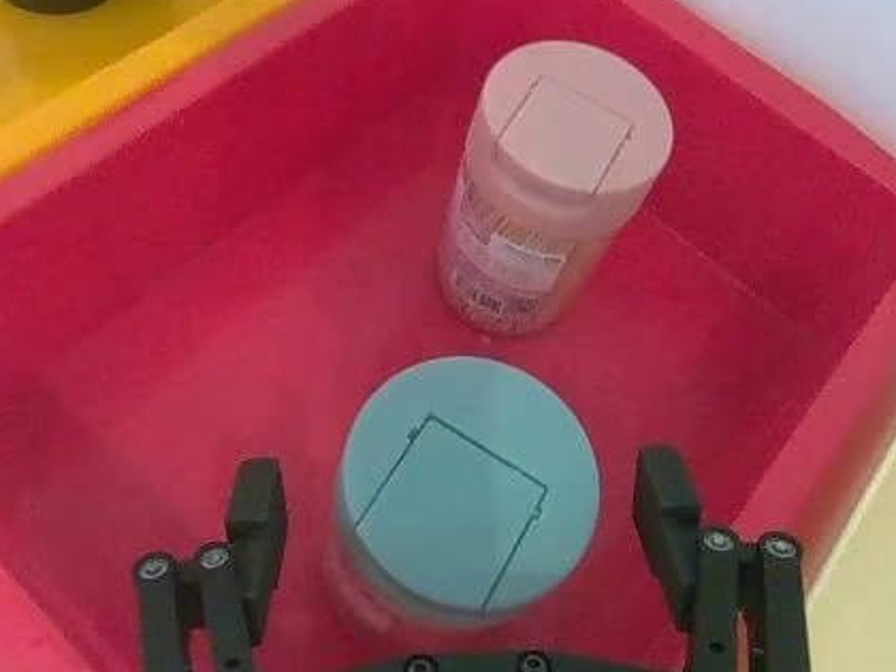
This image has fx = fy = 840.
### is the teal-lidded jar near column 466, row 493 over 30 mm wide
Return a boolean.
True

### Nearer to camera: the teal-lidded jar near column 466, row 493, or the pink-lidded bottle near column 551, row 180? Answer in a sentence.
Of the pink-lidded bottle near column 551, row 180 and the teal-lidded jar near column 466, row 493, the one nearer the lens is the teal-lidded jar.

